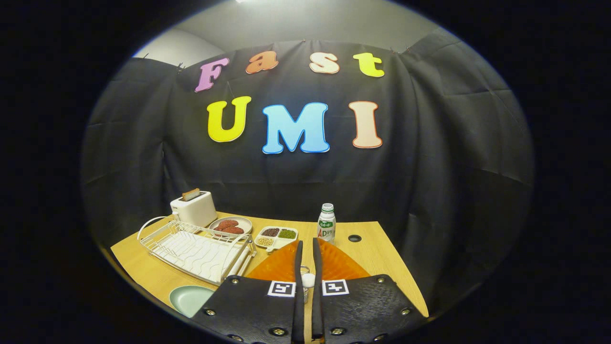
I want to know how far the small white bottle at x=326, y=223 is from the camera. Report lengths in metres.
About 0.471 metres from the camera.

I want to know how far the wooden counter at x=382, y=253 is from the camera. Report lengths in metres.
About 0.451 metres from the camera.

I want to know how far the spot at x=421, y=150 is from the camera. Report lengths in metres.
About 0.675 metres from the camera.

I want to know how far the white toaster at x=193, y=209 is from the camera. Report lengths in metres.
About 0.513 metres from the camera.

I want to know how far the white divided tray at x=277, y=235 is from the camera. Report lengths in metres.
About 0.581 metres from the camera.

I want to know how far the round dish at x=241, y=221 is from the camera. Report lengths in metres.
About 0.679 metres from the camera.

If you measured straight from the round dish at x=241, y=221 to the white toaster at x=193, y=209 with a ruler, what would you get? Report lengths in metres.
My estimate is 0.247 metres.

